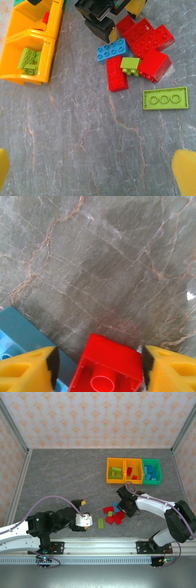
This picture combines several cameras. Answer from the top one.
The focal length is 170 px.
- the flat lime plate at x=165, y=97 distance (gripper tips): 20.4 cm
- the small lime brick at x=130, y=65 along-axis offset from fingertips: 20.7 cm
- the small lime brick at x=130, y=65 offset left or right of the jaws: 6.7 cm to the right
